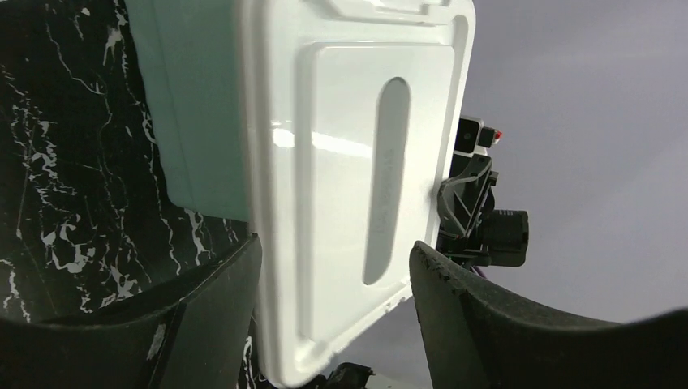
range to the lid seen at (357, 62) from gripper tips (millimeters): 108
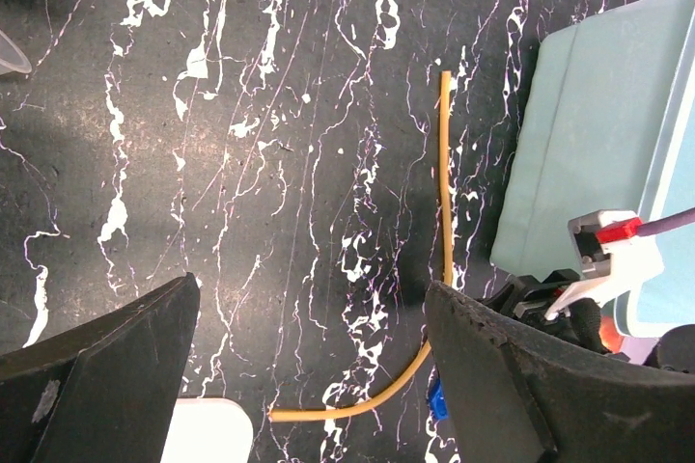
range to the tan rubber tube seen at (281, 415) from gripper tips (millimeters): 233
